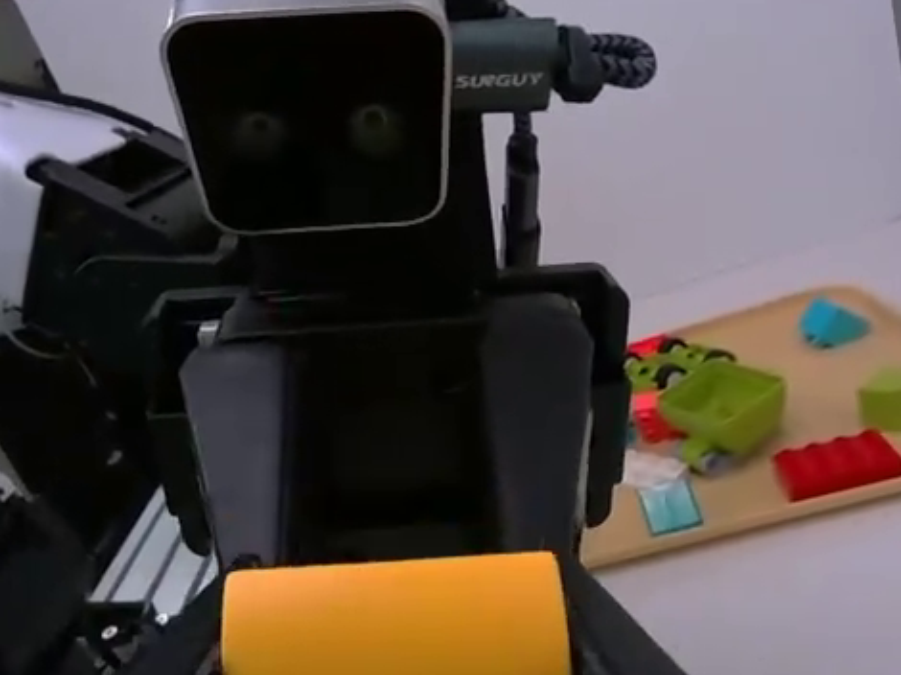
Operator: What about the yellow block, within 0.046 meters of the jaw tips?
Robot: yes
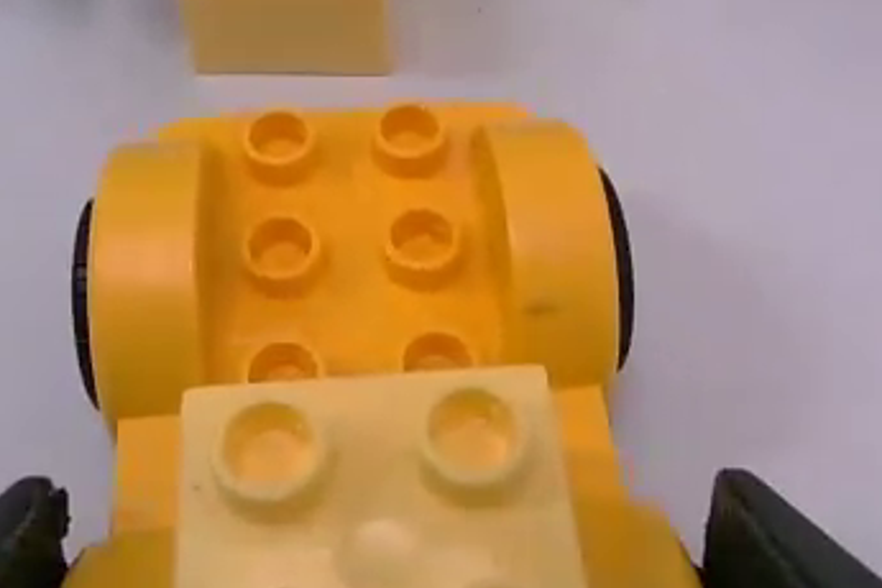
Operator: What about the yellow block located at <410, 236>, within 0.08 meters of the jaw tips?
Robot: yes
